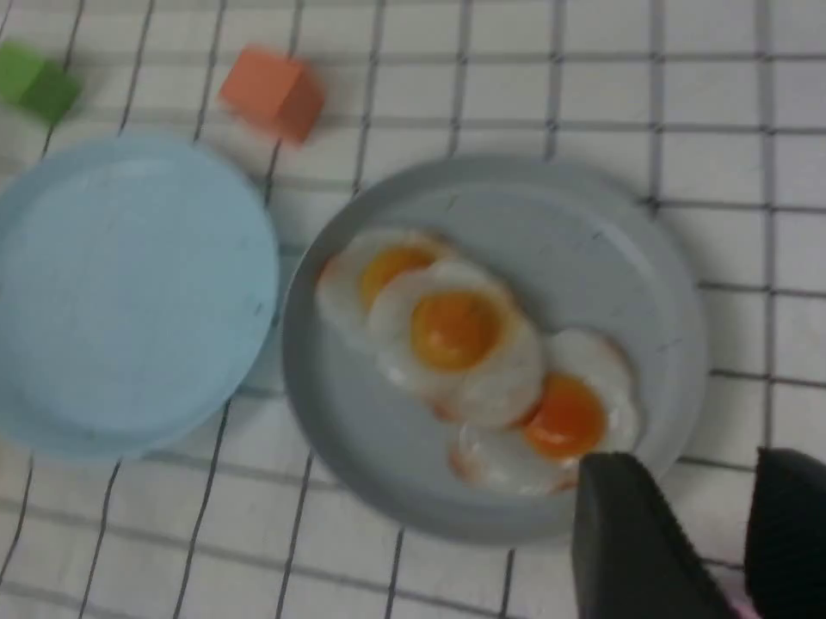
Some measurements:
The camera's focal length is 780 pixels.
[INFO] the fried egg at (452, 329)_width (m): 0.085
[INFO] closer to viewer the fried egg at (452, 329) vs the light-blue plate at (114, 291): fried egg
